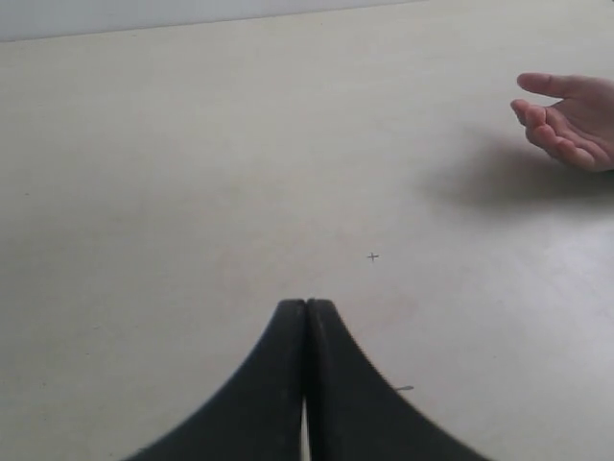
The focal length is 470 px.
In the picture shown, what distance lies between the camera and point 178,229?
0.377m

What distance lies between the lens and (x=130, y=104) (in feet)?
1.550

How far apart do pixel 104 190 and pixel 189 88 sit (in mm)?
162

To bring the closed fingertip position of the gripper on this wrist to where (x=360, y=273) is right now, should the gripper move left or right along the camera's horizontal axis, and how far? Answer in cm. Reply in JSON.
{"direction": "right", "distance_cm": 4.2}

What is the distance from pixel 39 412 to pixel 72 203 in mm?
164

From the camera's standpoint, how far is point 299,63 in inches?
22.22

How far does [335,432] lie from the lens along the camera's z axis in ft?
0.212

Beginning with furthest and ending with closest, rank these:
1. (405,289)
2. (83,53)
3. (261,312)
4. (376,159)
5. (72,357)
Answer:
(83,53) > (376,159) > (405,289) > (261,312) > (72,357)

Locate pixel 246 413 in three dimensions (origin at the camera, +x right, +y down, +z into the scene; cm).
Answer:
(-0.9, 3.0, 6.9)

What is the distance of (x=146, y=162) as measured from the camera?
1.383ft

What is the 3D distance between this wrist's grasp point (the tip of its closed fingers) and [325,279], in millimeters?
246

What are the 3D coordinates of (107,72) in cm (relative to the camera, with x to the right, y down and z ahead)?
(-20.8, -14.4, 50.2)

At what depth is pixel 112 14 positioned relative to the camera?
0.542m

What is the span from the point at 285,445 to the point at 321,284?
302 mm

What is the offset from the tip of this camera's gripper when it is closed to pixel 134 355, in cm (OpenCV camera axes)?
(-11.1, 6.2, 18.6)

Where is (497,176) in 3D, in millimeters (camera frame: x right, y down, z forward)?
(193, -33, 476)

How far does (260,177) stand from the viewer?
0.429m

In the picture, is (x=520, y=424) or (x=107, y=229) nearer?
(x=520, y=424)

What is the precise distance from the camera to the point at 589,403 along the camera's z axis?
1.079 feet

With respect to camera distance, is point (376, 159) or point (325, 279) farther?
point (376, 159)

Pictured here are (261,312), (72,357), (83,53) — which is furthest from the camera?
(83,53)

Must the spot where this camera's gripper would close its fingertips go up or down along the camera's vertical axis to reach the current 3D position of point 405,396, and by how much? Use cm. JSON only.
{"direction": "down", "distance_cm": 9.1}

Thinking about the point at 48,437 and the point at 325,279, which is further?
the point at 325,279

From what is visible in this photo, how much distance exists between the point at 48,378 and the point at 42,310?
4.9 cm

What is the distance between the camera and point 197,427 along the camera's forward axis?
0.065 metres

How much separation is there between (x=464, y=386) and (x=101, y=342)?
0.798ft

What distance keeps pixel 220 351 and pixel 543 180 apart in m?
0.364
